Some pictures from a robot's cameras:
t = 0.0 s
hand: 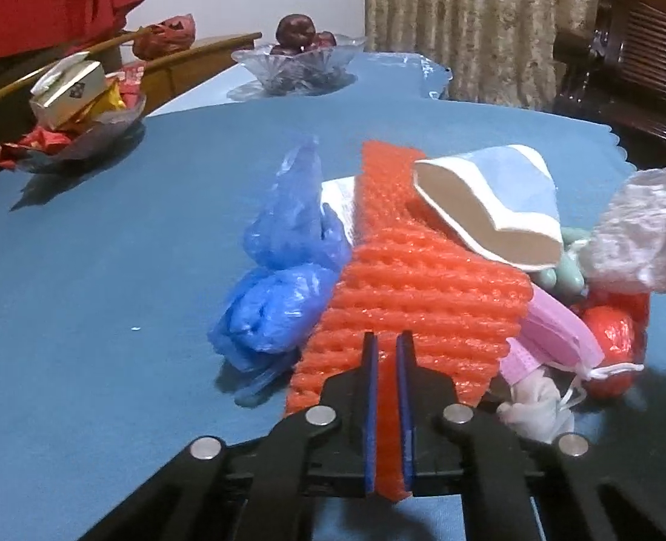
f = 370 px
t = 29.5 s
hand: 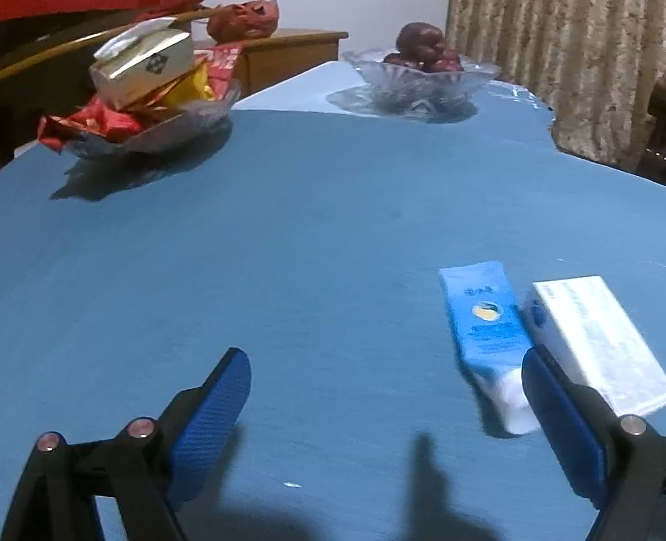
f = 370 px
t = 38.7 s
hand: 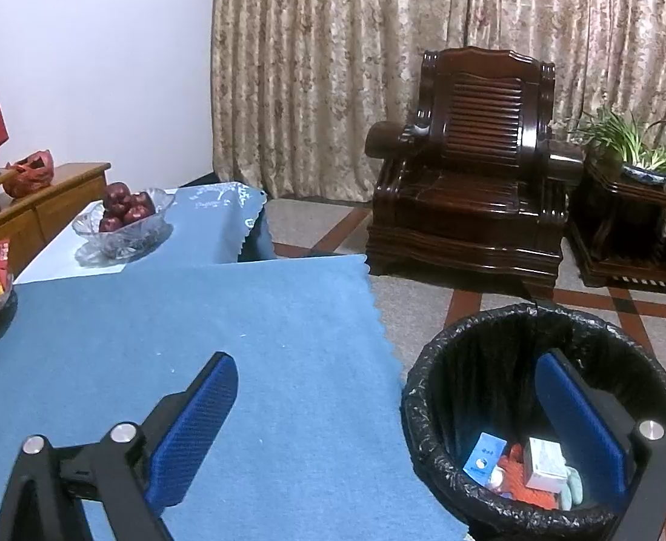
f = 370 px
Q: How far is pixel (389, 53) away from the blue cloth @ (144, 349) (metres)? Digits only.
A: 2.020
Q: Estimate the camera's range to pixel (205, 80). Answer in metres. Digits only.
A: 2.303
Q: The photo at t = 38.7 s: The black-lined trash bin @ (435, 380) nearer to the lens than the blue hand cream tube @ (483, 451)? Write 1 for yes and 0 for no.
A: 1
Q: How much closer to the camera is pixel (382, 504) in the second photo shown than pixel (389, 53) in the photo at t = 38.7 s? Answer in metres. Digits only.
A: 1.719
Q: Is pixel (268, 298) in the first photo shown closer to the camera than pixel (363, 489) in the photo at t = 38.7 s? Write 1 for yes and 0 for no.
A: 1
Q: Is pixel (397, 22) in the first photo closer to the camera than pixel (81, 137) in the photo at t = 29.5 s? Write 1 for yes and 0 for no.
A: 0
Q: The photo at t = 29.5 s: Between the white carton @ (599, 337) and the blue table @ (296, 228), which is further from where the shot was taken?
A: blue table
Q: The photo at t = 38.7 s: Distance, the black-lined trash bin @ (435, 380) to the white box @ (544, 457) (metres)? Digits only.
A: 0.234
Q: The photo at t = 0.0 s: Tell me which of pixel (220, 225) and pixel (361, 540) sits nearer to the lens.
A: pixel (361, 540)
